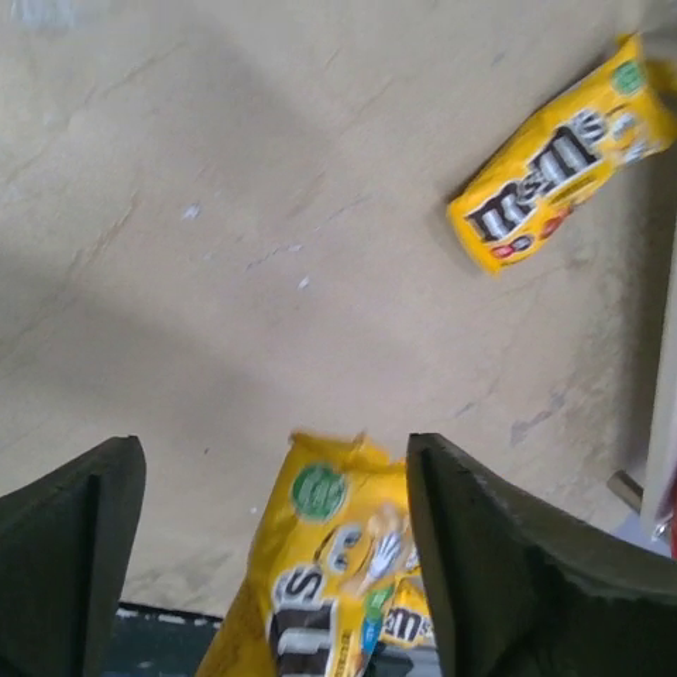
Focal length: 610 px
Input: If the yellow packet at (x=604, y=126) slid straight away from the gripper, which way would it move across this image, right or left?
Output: right
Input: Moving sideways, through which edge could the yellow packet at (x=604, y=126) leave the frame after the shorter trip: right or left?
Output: right
